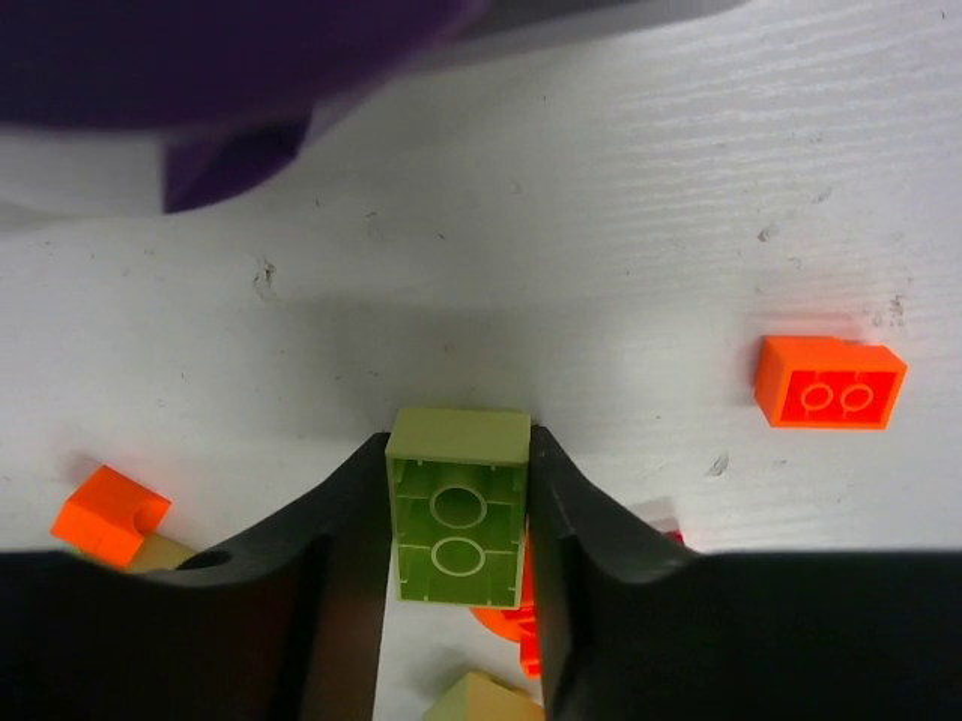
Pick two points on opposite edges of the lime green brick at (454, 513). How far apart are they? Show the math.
Real size ≈ 4.8 cm
Endpoints: (449, 603), (460, 411)
Size in pixels = √((460 - 449)² + (603 - 411)²) = 192 px
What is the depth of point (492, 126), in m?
0.117
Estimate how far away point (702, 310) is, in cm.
13.2
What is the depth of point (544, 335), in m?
0.138
